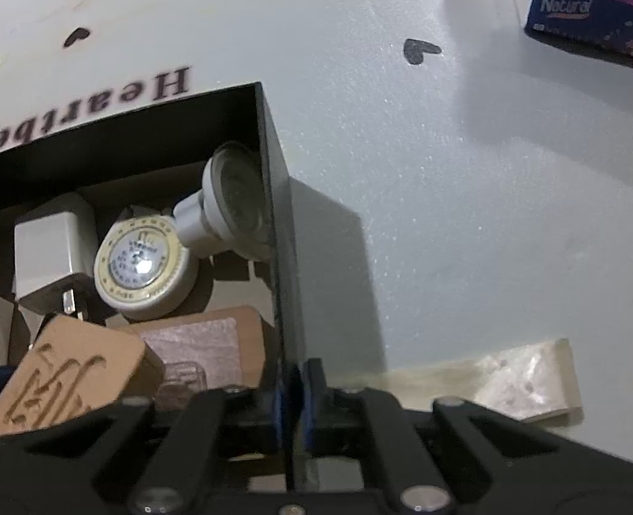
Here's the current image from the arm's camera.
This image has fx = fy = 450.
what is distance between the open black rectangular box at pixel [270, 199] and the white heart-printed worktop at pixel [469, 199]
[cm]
The 3D distance between the open black rectangular box at pixel [270, 199] and the white heart-printed worktop at pixel [469, 199] comes to 11.9 cm.
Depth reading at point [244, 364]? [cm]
Point [244, 364] lies at roughly 18.0 cm from the camera.
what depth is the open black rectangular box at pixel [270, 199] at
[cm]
The estimated depth of the open black rectangular box at pixel [270, 199] from the camera is 14.3 cm.
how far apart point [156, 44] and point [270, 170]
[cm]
Going straight from point [156, 44] to point [270, 170] covers 22.3 cm.
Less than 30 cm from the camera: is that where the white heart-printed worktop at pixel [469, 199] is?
yes
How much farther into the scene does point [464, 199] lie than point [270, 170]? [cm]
Relative to the camera, point [464, 199] is deeper than point [270, 170] by 6.7 cm.
